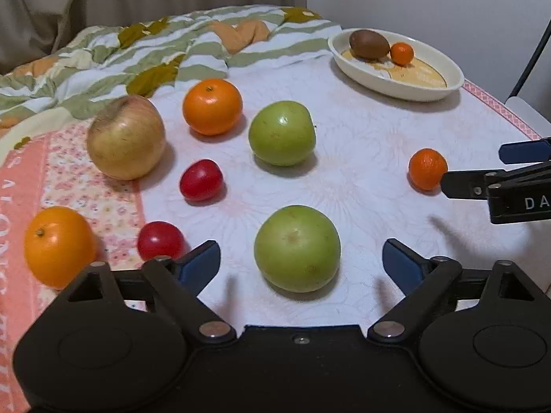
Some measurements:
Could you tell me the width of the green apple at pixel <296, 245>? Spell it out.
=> five centimetres
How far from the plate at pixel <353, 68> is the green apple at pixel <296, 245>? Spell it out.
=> twenty-five centimetres
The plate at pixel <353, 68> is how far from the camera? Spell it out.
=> thirty-three centimetres
